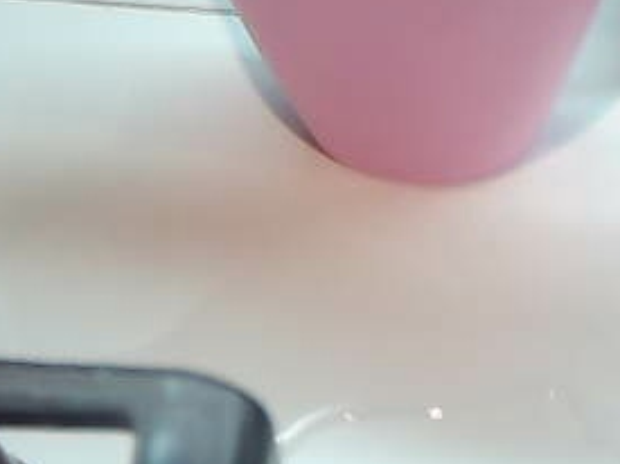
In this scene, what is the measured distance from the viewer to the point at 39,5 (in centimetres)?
42.6

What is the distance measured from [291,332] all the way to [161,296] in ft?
0.144

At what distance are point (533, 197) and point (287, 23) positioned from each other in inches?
3.72

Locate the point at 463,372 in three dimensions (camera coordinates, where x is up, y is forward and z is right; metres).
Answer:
(-0.038, 0.278, 0.042)

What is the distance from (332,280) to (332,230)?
0.78 inches

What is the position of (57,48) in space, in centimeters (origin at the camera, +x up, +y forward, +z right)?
(7.2, 40.5, -9.8)

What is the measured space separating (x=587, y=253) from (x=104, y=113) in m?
0.180

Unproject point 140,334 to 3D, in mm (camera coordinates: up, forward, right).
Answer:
(-30, 305, -49)

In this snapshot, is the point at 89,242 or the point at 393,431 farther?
the point at 89,242

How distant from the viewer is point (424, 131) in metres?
0.303

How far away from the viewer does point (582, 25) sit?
0.286 m

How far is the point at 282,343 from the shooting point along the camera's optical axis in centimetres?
29.4

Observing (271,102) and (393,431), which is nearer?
(393,431)

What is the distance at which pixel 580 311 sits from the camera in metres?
0.284

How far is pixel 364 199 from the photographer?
32.6 centimetres

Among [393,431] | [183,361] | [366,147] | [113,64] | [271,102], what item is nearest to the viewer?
[393,431]

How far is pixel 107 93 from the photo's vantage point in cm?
38.2

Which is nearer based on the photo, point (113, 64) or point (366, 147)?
point (366, 147)

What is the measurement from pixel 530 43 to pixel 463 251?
0.220 ft

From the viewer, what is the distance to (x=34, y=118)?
0.378 meters

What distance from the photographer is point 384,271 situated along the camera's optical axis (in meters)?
0.306

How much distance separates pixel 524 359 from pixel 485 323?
1.6cm

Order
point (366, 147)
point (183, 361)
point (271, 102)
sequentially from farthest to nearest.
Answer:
point (271, 102) > point (366, 147) > point (183, 361)
